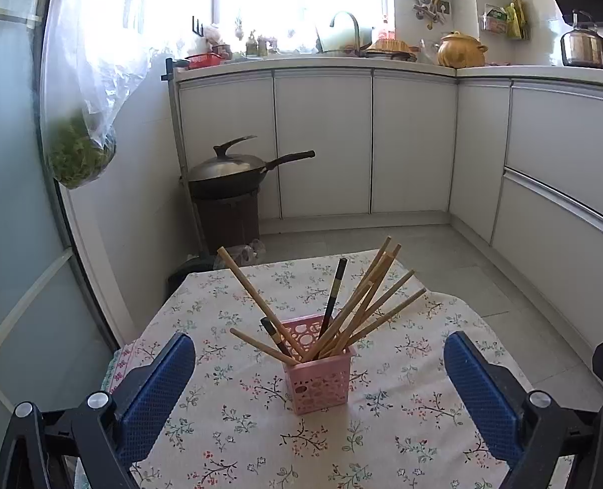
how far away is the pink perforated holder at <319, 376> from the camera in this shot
308 millimeters
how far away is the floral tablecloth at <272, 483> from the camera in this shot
253 millimeters
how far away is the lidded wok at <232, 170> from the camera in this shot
986 millimeters
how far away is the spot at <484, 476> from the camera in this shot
219 millimeters
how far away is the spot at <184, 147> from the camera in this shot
1200 millimeters
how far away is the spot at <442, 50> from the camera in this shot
1064 millimeters
